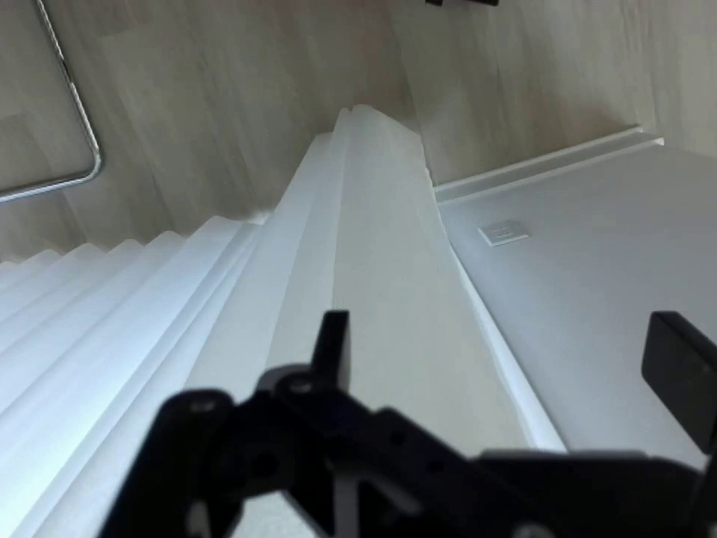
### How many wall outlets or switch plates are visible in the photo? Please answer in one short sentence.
There is one plate visible on the wall.

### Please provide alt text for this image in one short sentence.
A downward view past a black gripper shows pale, folded curtains hanging beside a wall above a wood-look floor.

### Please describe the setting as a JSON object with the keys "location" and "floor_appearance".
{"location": "indoors", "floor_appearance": "greyish-brown wood-look planks"}

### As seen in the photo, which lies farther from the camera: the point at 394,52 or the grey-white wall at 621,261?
The point at 394,52.

